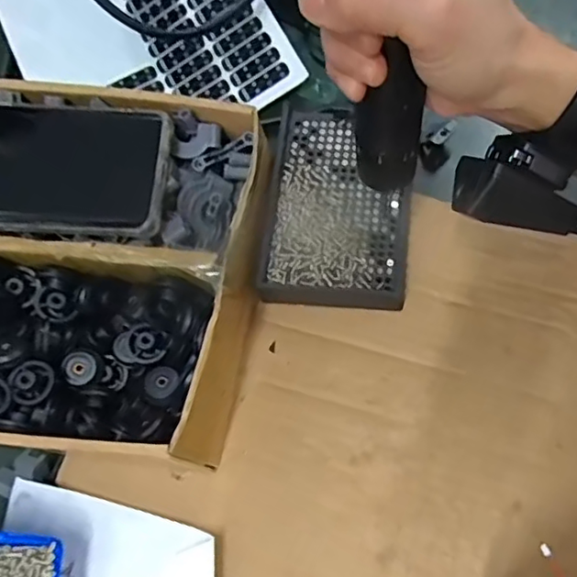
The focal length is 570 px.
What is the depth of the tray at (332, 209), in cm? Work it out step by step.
Endpoints: (337, 109), (337, 308)
Real size: about 12.9 cm
Size in the image = 308 - 109 = 199 px
Distance from the camera = focal length * real size / size in the image = 570 * 12.9 / 199 = 36.9 cm
